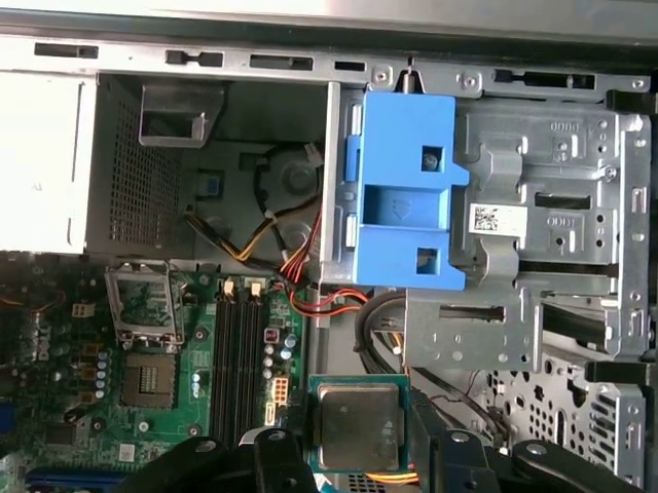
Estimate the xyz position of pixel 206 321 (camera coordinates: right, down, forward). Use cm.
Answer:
(-9.6, 5.4, 31.6)

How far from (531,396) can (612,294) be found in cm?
10.9

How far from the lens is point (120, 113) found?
0.662 feet

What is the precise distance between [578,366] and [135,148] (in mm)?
255

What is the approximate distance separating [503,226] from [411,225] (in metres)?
0.04

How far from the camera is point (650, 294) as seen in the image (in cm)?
17.0

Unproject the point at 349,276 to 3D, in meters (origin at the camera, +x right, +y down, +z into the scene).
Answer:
(0.009, 0.011, 0.175)

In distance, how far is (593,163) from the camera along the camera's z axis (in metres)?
0.18

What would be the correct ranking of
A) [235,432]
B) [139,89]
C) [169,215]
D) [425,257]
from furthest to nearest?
[235,432]
[169,215]
[139,89]
[425,257]

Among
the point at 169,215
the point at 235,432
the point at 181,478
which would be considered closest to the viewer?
the point at 181,478

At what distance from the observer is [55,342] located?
0.31 m

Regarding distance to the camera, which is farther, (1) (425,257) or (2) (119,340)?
(2) (119,340)

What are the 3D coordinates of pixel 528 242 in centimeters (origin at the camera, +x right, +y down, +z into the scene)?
(8.7, -0.4, 17.7)

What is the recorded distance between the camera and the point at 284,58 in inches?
6.81

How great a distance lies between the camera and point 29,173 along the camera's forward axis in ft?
0.59

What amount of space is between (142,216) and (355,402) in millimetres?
163

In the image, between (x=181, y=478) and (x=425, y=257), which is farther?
(x=425, y=257)

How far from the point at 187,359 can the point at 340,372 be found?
0.400ft

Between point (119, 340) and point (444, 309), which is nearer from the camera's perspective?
point (444, 309)

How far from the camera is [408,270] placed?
167mm

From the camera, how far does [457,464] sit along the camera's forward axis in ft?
0.31

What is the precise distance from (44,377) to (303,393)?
0.27m

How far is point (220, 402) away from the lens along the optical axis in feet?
1.01
